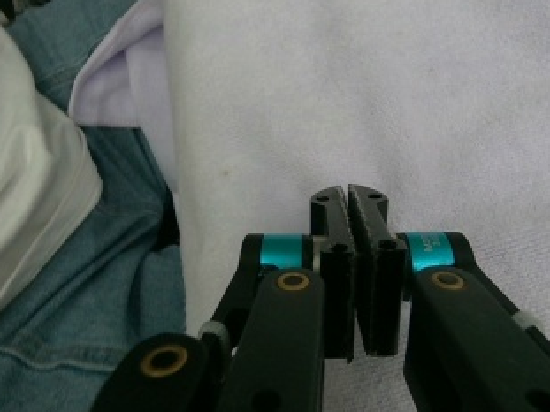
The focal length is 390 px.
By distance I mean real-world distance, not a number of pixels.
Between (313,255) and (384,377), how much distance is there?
54 mm

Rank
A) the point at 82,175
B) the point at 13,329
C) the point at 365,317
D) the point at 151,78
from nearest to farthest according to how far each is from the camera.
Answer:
the point at 365,317 → the point at 13,329 → the point at 82,175 → the point at 151,78

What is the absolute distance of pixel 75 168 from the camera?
248 mm

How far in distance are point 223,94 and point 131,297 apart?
134 mm

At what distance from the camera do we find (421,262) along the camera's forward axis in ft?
0.266

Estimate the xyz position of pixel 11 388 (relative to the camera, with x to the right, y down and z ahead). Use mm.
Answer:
(-125, 87, 193)

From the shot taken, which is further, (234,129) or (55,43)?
(55,43)

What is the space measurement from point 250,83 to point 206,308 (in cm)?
9.8

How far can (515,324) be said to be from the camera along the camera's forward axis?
5.7cm

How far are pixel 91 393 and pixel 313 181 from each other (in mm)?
148

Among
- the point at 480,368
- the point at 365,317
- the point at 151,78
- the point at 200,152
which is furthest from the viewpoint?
the point at 151,78

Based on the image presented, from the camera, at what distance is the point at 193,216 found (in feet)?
0.539

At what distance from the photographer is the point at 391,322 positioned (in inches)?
3.25

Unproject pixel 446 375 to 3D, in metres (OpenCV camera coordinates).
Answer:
(0.028, 0.028, 0.060)

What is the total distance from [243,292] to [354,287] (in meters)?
0.024

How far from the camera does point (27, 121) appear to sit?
0.772 feet

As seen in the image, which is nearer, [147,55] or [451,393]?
[451,393]

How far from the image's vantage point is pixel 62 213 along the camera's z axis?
0.241 meters

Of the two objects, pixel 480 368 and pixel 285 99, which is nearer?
pixel 480 368

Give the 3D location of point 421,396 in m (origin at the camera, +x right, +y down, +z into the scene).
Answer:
(0.028, 0.036, 0.071)

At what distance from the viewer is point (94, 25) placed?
301mm

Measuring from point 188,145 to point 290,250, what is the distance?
101 mm

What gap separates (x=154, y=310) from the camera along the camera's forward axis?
0.231m
